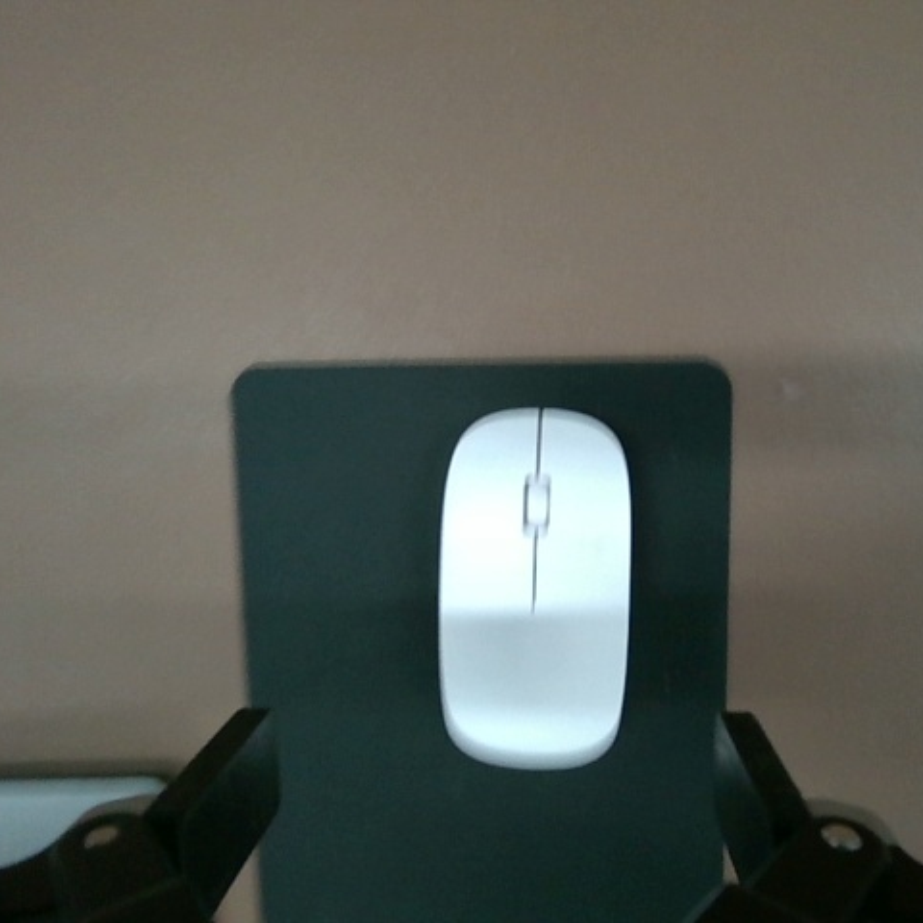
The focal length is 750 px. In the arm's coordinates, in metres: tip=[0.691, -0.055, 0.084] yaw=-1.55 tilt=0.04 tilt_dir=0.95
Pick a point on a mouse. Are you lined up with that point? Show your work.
Mouse: pixel (537, 587)
Spot straight below the gripper: (516, 655)
Error right in the picture ~ 0.007 m
Error up in the picture ~ 0.022 m
Picture right, in the arm's axes = (cos(yaw), sin(yaw)) = (cos(-1.55), sin(-1.55)) = (0.021, -1.000)
Picture up, in the arm's axes = (-sin(yaw), cos(yaw)) = (1.000, 0.021)
Move = error right * picture right + error up * picture up = 0.007 * (0.021, -1.000) + 0.022 * (1.000, 0.021) = (0.022, -0.007) m
Target = tip + move = (0.691, -0.055) + (0.022, -0.007) = (0.713, -0.062) m
Distance to move = sqrt(0.022**2 + (-0.007)**2) = 0.023 m
Lined up (within 0.02 m)? 0.023 >= 0.02, so no
